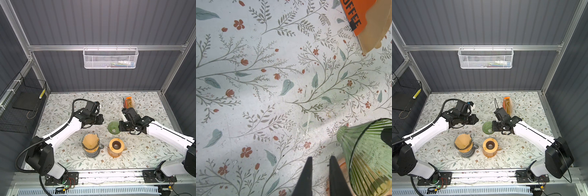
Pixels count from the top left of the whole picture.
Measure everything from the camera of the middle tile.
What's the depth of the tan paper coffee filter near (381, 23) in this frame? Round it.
21 centimetres.

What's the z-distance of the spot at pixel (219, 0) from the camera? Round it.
22 centimetres.

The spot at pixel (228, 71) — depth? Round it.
22 centimetres.

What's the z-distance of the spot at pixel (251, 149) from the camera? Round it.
22 centimetres.

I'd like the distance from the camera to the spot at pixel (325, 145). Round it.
25 centimetres.

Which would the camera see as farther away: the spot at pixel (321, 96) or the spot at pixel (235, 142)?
The spot at pixel (321, 96).

